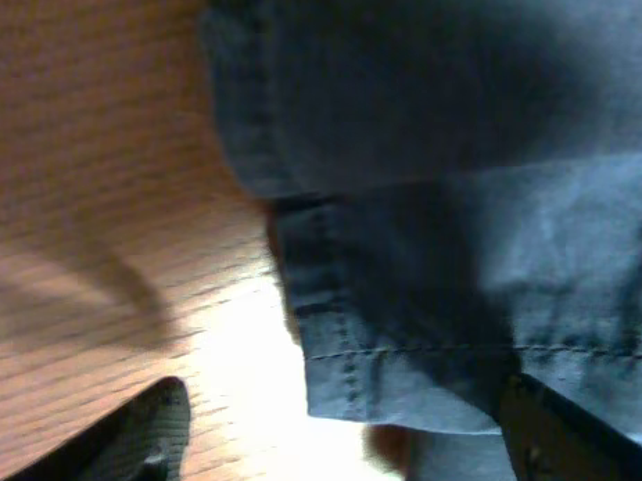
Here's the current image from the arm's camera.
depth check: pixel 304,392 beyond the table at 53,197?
Yes
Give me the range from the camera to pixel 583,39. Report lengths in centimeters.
Roughly 9.0 cm
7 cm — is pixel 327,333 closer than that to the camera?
No
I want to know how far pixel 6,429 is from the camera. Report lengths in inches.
Roughly 4.3 in
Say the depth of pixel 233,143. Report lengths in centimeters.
Roughly 9.6 cm
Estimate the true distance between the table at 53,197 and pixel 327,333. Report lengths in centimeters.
Roughly 6.6 cm
